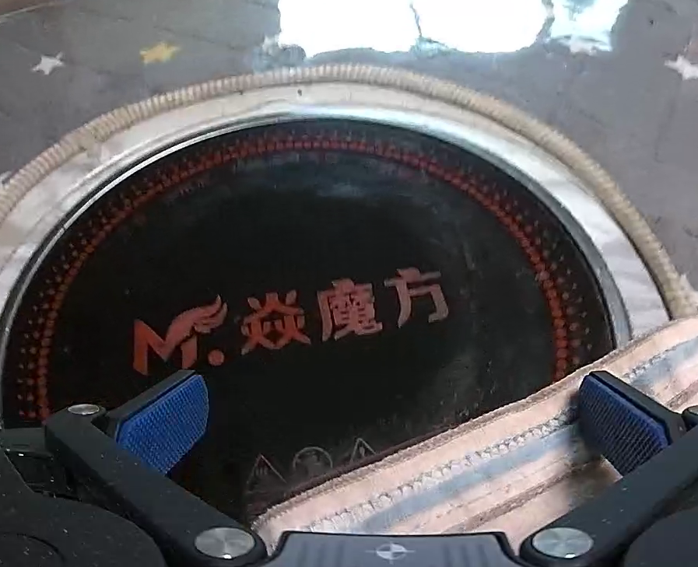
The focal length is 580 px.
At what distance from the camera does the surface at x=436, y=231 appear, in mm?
224 mm
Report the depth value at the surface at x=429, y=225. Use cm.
22.6 cm
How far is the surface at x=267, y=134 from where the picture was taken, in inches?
10.5 in
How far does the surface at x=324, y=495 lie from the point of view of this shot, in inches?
5.5 in
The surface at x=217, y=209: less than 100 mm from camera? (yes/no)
No
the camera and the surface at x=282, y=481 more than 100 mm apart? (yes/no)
Yes
